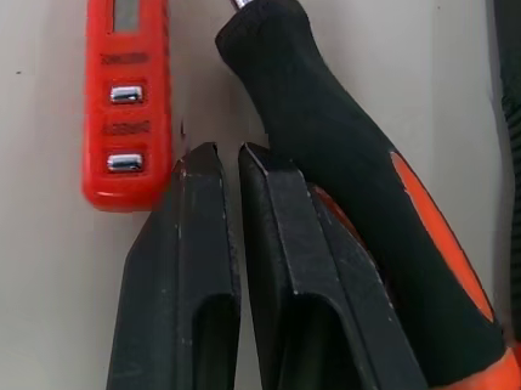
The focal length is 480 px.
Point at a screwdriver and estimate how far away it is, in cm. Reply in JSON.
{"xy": [316, 124], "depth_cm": 8.9}
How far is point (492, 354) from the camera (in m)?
0.072
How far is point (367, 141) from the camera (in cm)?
8.6
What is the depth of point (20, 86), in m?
0.104
